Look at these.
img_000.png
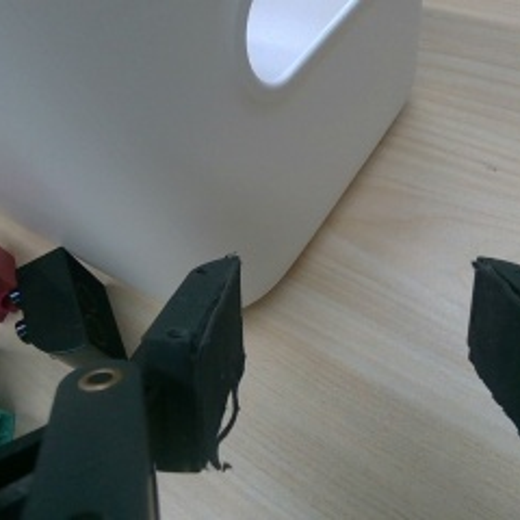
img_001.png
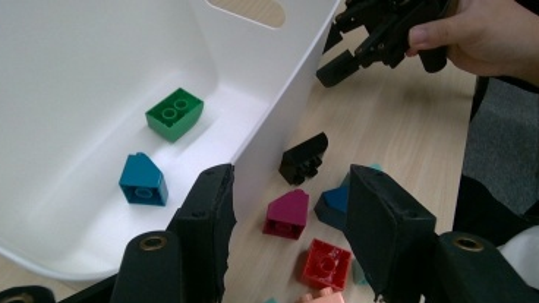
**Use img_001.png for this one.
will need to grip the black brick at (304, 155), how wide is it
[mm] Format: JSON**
{"value_mm": 46}

